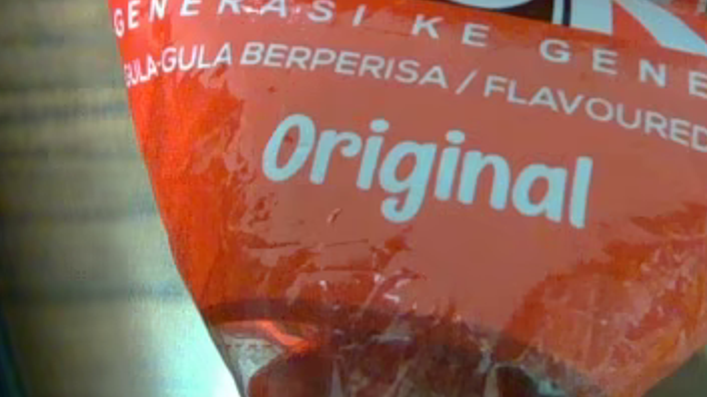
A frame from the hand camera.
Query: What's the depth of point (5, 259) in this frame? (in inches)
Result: 5.5 in.
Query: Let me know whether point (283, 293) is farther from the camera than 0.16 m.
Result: No.
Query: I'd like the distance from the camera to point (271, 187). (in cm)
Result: 8.0 cm.
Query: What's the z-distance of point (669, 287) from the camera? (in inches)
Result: 2.9 in.
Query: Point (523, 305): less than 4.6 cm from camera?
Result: No.
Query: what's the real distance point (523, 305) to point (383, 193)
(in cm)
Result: 2.1 cm.
